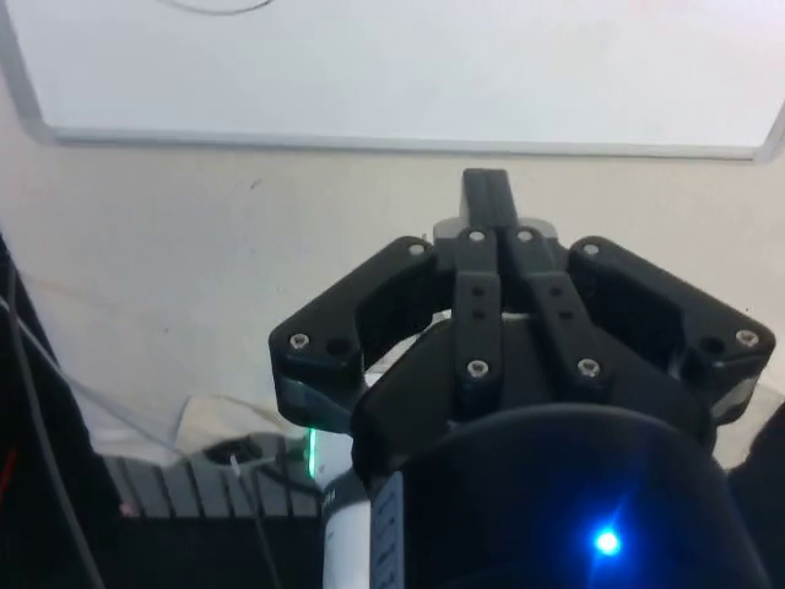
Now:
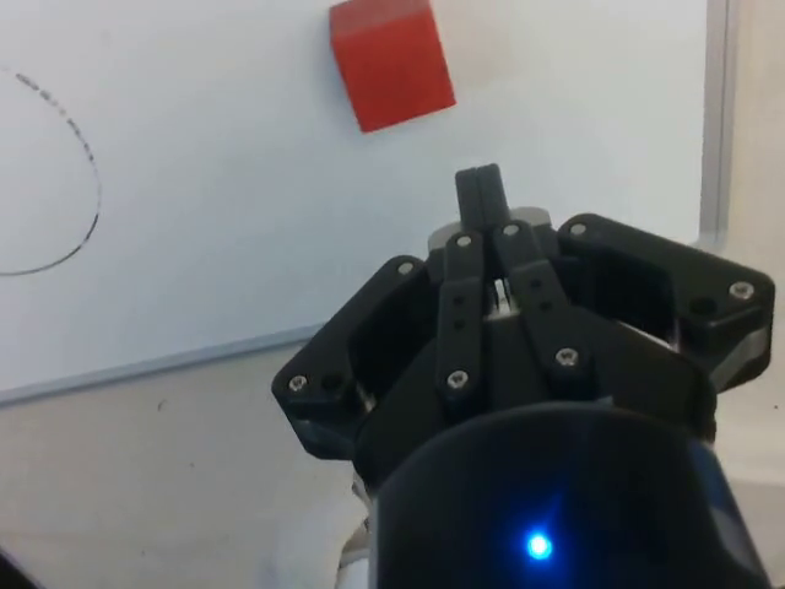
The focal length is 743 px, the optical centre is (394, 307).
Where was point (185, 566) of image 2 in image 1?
[201, 354]
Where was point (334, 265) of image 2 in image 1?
[475, 87]
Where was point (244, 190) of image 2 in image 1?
out of view
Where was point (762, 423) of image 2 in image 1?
hidden
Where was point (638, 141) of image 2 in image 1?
[762, 42]
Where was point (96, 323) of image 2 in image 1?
[241, 86]
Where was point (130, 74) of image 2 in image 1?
out of view
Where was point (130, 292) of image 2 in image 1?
[287, 64]
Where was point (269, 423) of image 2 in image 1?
[344, 228]
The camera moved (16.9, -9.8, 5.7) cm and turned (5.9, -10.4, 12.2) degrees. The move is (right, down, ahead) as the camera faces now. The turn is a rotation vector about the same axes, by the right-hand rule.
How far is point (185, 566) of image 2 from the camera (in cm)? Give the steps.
In image 1: (201, 354)
Lens distortion: small
Corrected for the turn = (201, 354) rotated by (-5.9, 10.4, -12.2) degrees = (359, 454)
Disparity in x = 359 - 185 = 174 px
Pixels from centre = 359 - 394 = -35 px
Depth = (focal length * move right - pixels from centre * move ahead) / disparity = (743 * 16.9 - (-35) * 5.7) / 174 = (12556.7 - (-199.5)) / 174 = 12756.2 / 174 = 73.3 cm
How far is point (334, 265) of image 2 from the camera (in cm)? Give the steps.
In image 1: (475, 87)
Lens distortion: small
Corrected for the turn = (475, 87) rotated by (-5.9, 10.4, -12.2) degrees = (569, 136)
Disparity in x = 569 - 334 = 235 px
Pixels from centre = 569 - 394 = 175 px
Depth = (focal length * move right - pixels from centre * move ahead) / disparity = (743 * 16.9 - 175 * 5.7) / 235 = (12556.7 - 997.5) / 235 = 11559.2 / 235 = 49.2 cm
